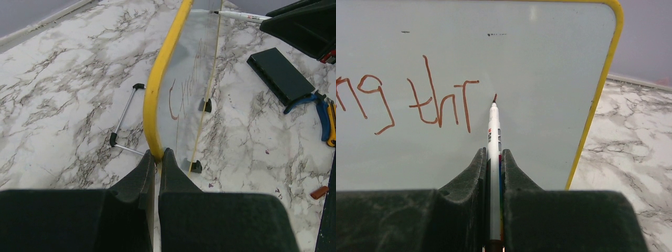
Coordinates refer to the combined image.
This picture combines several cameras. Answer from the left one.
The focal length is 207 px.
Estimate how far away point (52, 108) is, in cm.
37.9
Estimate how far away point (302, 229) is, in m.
0.365
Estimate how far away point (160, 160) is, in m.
0.132
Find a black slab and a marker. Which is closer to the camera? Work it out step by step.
Black slab: at (280, 75), depth ≈ 51.9 cm
Marker: at (241, 15), depth ≈ 26.9 cm
Compare the depths: 26.9 < 51.9
Answer: marker
